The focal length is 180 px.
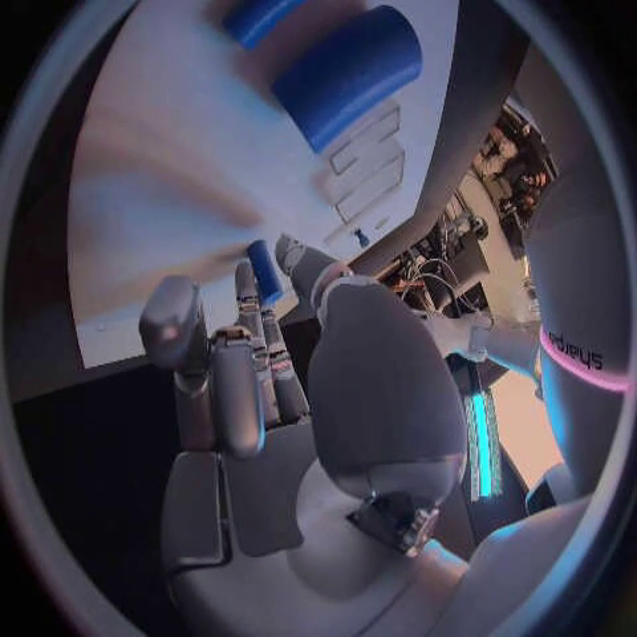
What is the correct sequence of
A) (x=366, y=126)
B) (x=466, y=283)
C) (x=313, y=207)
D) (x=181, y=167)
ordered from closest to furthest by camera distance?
(x=181, y=167)
(x=366, y=126)
(x=313, y=207)
(x=466, y=283)

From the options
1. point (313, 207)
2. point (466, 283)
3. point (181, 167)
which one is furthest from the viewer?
point (466, 283)

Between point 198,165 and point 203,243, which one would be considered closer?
point 198,165

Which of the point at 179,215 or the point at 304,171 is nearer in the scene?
the point at 179,215

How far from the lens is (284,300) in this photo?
331 millimetres

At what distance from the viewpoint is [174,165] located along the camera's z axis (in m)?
0.05

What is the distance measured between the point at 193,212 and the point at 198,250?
28mm

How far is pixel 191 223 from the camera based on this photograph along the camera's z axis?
8.4 cm

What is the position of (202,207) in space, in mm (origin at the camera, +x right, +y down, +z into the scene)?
(-63, -50, 81)

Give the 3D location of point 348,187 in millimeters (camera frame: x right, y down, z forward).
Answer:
(26, -80, 121)

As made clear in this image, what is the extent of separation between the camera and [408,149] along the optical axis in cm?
12.5

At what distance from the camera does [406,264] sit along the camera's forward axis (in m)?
1.45

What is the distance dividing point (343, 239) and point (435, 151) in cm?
15.0

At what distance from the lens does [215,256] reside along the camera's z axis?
0.12 metres

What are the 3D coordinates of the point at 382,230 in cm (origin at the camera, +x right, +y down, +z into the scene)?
(11.8, -12.2, 27.9)

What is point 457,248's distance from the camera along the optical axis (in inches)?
49.01

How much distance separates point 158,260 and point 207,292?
0.07m

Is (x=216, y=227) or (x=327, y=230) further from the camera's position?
(x=327, y=230)

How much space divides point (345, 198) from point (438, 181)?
0.23m

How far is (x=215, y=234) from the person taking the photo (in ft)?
0.34

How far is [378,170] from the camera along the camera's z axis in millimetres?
115

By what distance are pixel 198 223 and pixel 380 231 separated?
0.27 m

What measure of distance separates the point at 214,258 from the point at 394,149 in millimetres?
149
